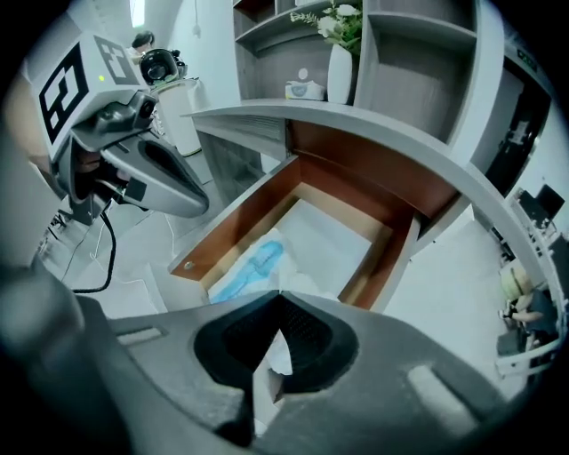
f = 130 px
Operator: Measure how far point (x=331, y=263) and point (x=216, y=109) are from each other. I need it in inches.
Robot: 10.1
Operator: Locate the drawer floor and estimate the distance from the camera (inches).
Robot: (x=329, y=235), 5.3 inches
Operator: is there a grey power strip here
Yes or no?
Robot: no
